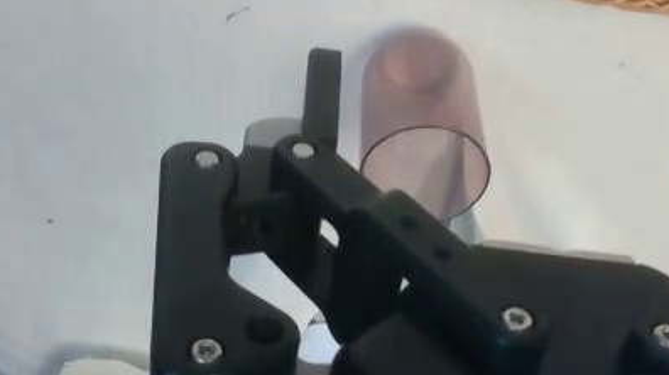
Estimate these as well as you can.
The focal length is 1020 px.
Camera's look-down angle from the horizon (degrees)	48
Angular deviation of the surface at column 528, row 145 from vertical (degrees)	90
